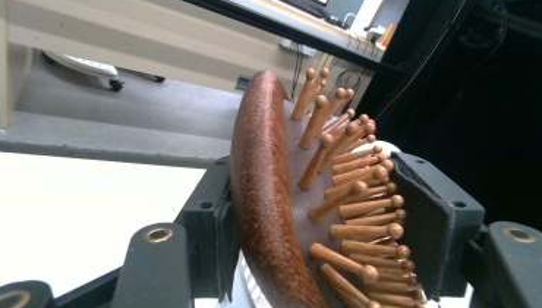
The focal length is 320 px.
(1) Can you tell me whether the spot at pixel [14, 232] or the hairbrush seen at [266, 204] is closer to the camera?
Options: the spot at pixel [14, 232] | the hairbrush seen at [266, 204]
Solution: the hairbrush seen at [266, 204]
(2) In this picture, how far from the camera is the spot at pixel [91, 52]?
Options: 161.3 centimeters | 114.3 centimeters
Solution: 114.3 centimeters
(3) The spot at pixel [275, 21] or the spot at pixel [418, 6]: which one is nearer the camera?
Options: the spot at pixel [418, 6] | the spot at pixel [275, 21]
Solution: the spot at pixel [275, 21]
(4) i need the depth for the spot at pixel [83, 139]
Options: 375.1 centimeters | 643.8 centimeters | 127.4 centimeters | 218.6 centimeters
Solution: 127.4 centimeters
(5) how far between the spot at pixel [14, 232] and the spot at pixel [83, 139]
Options: 56.5 centimeters | 120.0 centimeters
Solution: 120.0 centimeters
(6) which of the spot at pixel [297, 40] and the spot at pixel [199, 28] does the camera see from farther away
Options: the spot at pixel [297, 40] | the spot at pixel [199, 28]
Solution: the spot at pixel [199, 28]
